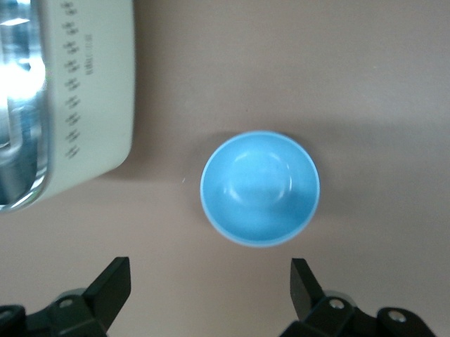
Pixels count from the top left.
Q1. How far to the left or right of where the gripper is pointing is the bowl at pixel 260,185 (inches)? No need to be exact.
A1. 2 in right

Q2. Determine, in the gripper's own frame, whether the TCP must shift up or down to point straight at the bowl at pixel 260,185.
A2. up

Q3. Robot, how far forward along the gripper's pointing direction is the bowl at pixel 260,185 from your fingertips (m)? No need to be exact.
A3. 0.19 m

